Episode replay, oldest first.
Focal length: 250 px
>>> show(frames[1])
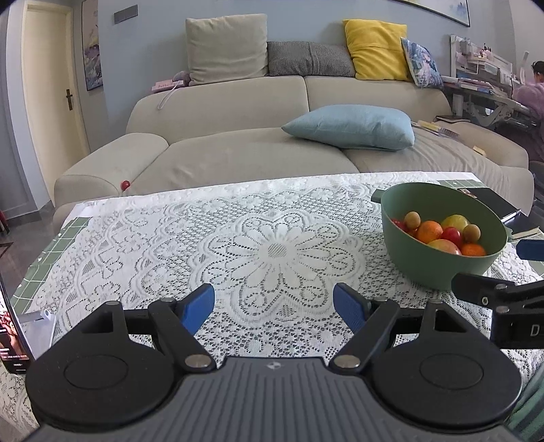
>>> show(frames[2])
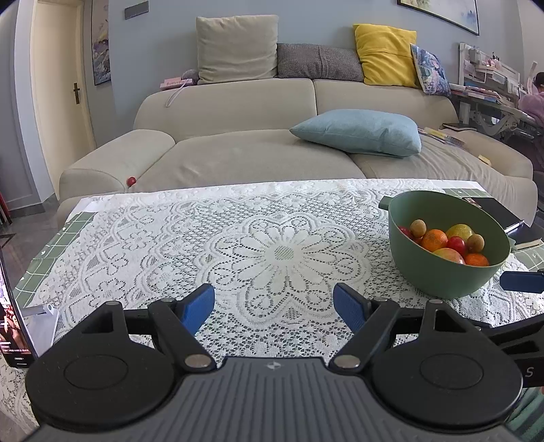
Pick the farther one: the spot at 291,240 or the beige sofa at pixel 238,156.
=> the beige sofa at pixel 238,156
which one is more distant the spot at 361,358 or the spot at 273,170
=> the spot at 273,170
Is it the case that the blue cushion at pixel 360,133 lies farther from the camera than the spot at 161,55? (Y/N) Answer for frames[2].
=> N
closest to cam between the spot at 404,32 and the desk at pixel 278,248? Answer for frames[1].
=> the desk at pixel 278,248
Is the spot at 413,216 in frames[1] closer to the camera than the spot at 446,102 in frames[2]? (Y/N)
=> Y
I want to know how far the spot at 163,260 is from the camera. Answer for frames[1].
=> 37.1 cm
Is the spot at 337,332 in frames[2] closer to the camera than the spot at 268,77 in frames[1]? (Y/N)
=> Y
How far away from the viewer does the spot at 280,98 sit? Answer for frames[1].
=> 118.7 cm
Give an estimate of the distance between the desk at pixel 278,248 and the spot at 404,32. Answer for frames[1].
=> 164.9 cm
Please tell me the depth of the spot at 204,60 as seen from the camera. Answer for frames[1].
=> 111.5 cm
